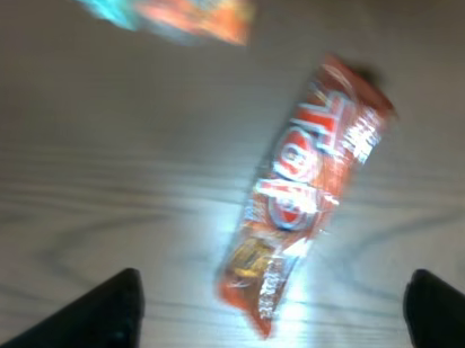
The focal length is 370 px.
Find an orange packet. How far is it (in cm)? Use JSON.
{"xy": [330, 137], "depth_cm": 20.9}
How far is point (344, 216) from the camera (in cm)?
25.1
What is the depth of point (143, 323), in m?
0.280
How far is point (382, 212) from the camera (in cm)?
24.9
